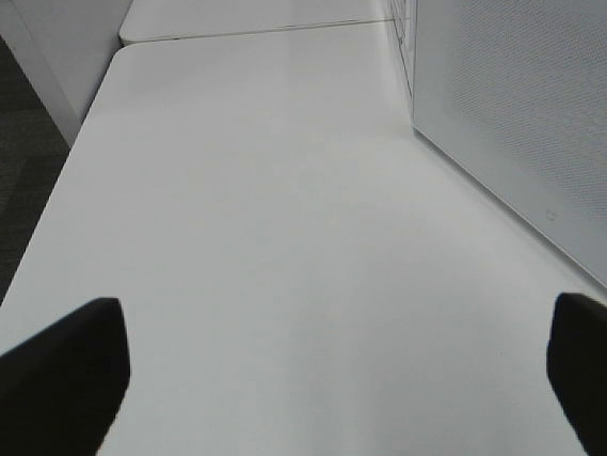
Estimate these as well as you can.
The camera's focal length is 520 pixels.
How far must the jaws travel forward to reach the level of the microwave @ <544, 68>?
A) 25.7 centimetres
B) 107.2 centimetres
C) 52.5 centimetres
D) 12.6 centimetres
A) 25.7 centimetres

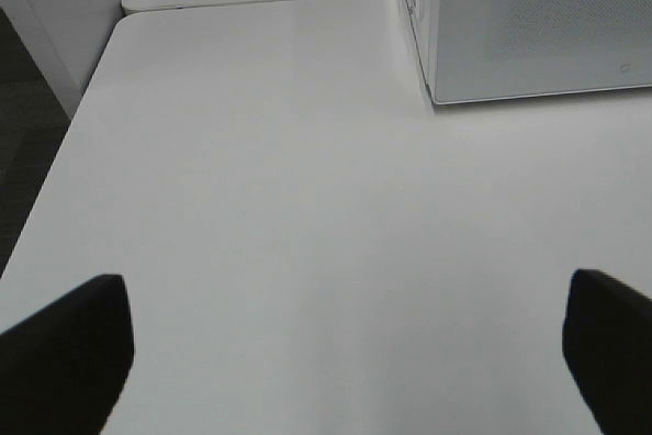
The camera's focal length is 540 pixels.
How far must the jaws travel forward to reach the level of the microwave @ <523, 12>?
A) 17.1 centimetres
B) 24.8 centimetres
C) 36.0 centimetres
C) 36.0 centimetres

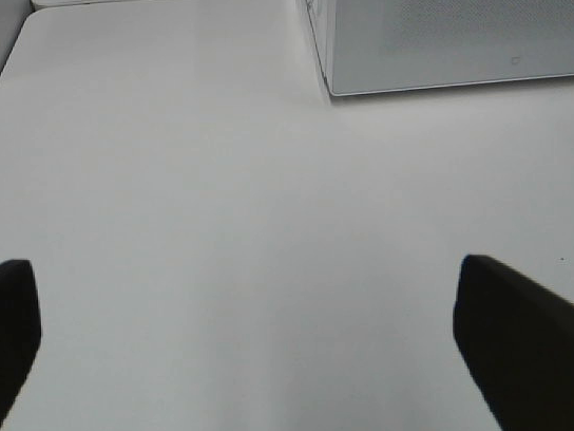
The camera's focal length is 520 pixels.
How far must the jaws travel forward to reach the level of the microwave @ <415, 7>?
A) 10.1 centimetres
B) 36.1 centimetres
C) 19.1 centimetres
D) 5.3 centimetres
B) 36.1 centimetres

